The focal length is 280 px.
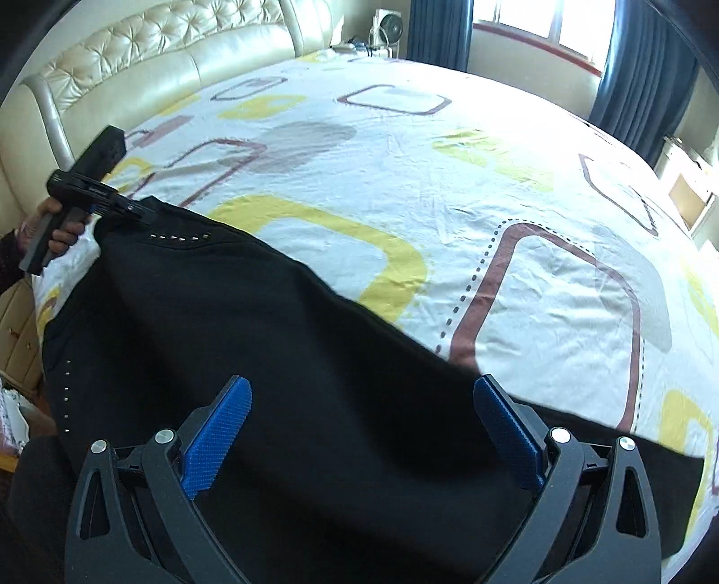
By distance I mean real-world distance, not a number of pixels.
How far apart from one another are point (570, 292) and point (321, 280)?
0.780 feet

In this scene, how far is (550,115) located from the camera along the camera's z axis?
0.630m

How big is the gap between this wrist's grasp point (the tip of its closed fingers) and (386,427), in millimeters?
43

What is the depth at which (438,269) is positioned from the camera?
229 mm

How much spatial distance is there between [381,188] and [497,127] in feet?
1.333

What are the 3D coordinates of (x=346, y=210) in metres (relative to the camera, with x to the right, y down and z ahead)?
(-0.016, -0.094, 0.271)

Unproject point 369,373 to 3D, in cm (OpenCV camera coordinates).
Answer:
(0.5, 4.4, 16.4)

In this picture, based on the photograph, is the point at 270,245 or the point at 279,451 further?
the point at 270,245

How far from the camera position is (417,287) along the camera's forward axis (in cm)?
21.8

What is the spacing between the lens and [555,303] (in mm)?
209

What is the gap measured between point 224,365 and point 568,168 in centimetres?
62.2

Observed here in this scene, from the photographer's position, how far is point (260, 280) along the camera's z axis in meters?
0.199

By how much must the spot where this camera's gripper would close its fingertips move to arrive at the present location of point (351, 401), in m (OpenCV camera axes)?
(-0.007, 0.022, 0.026)

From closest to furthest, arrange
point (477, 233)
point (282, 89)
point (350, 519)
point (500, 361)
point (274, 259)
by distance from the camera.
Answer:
point (350, 519), point (500, 361), point (274, 259), point (477, 233), point (282, 89)

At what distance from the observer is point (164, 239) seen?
225 millimetres

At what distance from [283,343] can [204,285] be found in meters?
0.086

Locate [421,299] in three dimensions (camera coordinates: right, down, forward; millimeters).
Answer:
(46, -2, 211)

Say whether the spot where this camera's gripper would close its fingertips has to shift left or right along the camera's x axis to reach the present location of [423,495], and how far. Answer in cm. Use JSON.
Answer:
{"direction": "right", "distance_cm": 3.3}

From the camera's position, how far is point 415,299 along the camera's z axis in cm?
21.1

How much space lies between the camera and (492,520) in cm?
10.8

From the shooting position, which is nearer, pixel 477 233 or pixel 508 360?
pixel 508 360

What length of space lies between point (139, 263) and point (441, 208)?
1.025ft

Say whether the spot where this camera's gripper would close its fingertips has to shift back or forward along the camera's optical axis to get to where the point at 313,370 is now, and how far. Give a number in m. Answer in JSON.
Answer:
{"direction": "forward", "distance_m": 0.034}

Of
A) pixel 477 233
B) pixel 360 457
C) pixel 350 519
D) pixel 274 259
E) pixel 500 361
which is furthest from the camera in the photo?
pixel 477 233

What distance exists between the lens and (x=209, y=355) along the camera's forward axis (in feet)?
0.523

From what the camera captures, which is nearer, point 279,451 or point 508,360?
point 279,451

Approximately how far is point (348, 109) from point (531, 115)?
57.7cm
